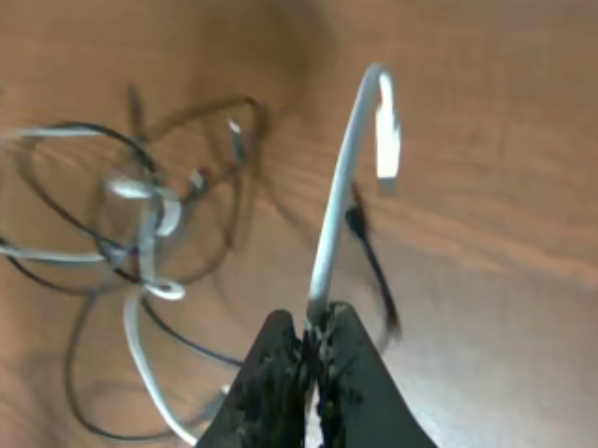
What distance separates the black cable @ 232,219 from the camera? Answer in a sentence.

The z-distance from the camera to the black cable @ 232,219 is 560 mm.

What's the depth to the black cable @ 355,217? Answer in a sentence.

The image puts the black cable @ 355,217 at a depth of 507 mm.

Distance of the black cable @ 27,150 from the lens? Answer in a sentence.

The black cable @ 27,150 appears at a camera distance of 702 mm.

